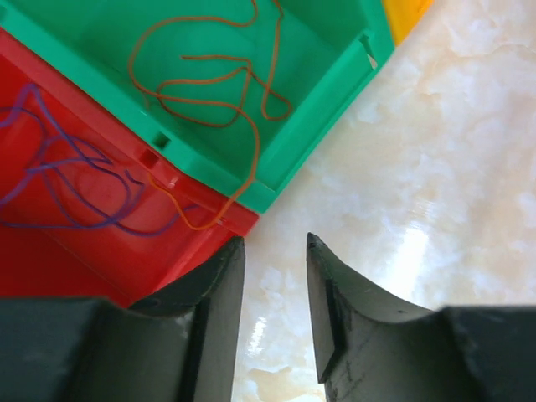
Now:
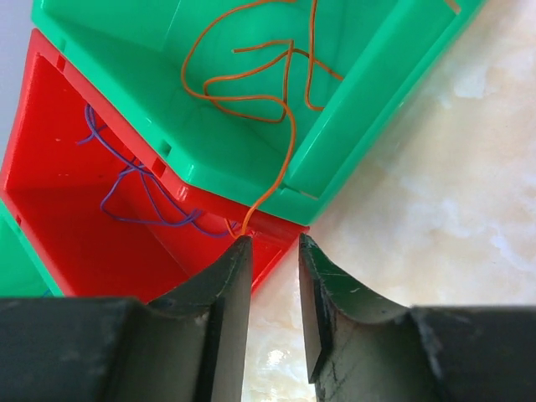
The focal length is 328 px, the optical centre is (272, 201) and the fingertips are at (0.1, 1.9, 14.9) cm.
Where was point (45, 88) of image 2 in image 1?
out of view
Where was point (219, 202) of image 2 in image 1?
[207, 193]
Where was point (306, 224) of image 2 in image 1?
[261, 214]
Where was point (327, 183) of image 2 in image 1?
[282, 179]
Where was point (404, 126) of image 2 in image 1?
[325, 139]
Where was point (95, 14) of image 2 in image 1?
out of view
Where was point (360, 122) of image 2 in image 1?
[311, 133]
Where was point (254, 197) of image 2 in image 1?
[233, 189]
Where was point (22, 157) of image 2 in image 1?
out of view
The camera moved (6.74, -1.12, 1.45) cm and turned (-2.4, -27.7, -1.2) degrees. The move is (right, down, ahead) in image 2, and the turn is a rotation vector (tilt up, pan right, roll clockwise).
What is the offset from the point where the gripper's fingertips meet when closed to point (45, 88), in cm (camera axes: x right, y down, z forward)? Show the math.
Match in image 1: out of view, so can't triangulate
Depth ≈ 20.4 cm
Right of the camera ≈ -14.3 cm
Down from the camera ≈ -7.1 cm
From the fingertips = (right, down, depth) - fingertips = (-14.3, -7.1, 20.4) - (0.1, 1.9, 14.9) = (-14.4, -9.0, 5.5) cm
If I closed now, would that point be between the fingertips? no
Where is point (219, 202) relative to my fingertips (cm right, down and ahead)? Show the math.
Match in image 1: (207, 193)
Lens distortion: small
Corrected for the turn = (207, 193) rotated by (2.4, 27.7, 1.2) degrees = (369, 179)
Shift in x = 369 - 219 = 150 px
Pixels from centre = 369 - 272 = 97 px
Depth = (focal length · move right - pixels from centre · move ahead) / shift = (328 · 6.74 - 97 · 1.45) / 150 = (2210.72 - 140.65) / 150 = 2070.07 / 150 = 13.8 cm
Right of the camera = (x - centre x) · depth / focal length = (219 - 272) · 13.8 / 328 = -2.2 cm
Down from the camera = (y - centre y) · depth / focal length = (202 - 201) · 13.8 / 328 = 0.0 cm
From the fingertips = (right, down, depth) - fingertips = (-2.2, 0.0, 13.8) - (0.1, 1.9, 14.9) = (-2.3, -1.9, -1.1) cm
If I closed now, would that point be between the fingertips? no
